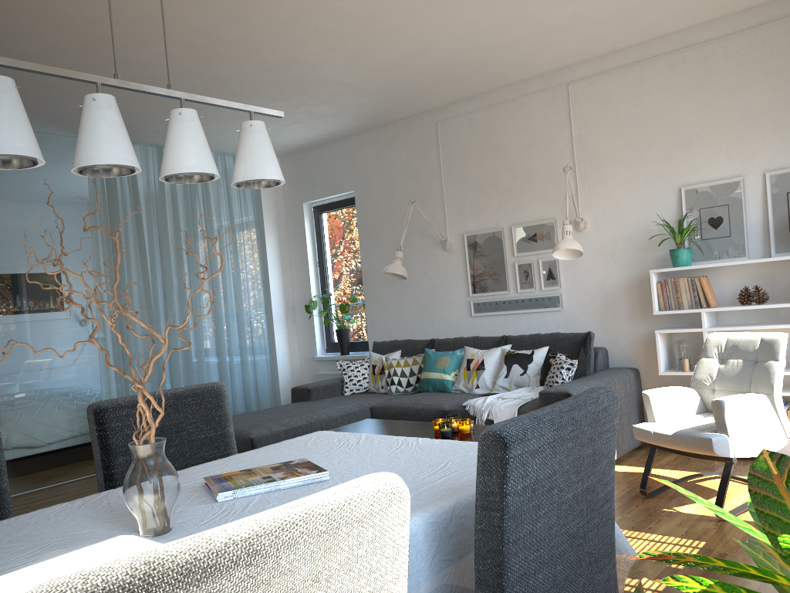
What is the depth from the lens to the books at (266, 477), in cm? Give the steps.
Edge pixels: (210, 492), (323, 468)
True size across the view ~ 28.8 cm
Size in the image = sqrt((323 - 210)**2 + (492 - 468)**2) = 116 px
Focal length ~ 680 px
Depth = focal length * true size / size in the image = 680 * 28.8 / 116 = 168.8 cm
